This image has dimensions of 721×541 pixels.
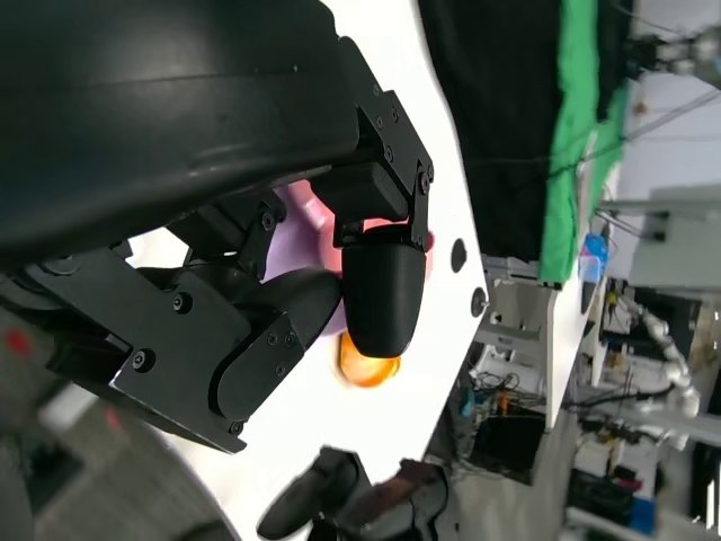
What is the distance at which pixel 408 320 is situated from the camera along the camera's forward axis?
13.7 cm

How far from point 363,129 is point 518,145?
90.5cm

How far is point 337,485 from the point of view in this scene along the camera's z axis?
251 millimetres

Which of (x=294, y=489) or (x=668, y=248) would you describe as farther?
(x=668, y=248)

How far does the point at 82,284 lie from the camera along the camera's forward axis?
70 mm

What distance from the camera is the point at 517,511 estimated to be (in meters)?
3.834

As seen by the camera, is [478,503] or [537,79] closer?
[537,79]

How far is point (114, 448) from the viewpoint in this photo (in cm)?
102.9

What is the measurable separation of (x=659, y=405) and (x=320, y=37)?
248.9cm

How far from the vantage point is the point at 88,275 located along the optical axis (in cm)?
7.1

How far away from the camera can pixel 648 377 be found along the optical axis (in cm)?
425.0

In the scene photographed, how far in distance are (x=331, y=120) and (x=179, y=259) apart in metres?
0.266

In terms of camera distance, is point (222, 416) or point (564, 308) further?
point (564, 308)

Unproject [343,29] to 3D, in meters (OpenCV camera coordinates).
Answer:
(-0.023, -0.236, 0.434)

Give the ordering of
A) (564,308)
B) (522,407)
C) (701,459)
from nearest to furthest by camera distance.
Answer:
(564,308) → (522,407) → (701,459)

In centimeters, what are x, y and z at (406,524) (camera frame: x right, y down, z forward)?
(1.8, 11.9, 20.8)

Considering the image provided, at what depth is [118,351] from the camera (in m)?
0.078

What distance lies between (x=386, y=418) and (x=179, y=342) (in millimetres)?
565

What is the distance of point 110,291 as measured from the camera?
0.245 ft

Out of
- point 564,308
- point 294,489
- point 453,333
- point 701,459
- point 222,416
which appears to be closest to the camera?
point 222,416

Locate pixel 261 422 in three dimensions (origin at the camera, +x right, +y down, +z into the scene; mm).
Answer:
(-96, 139, 408)

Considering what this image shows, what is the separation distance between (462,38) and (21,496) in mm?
918
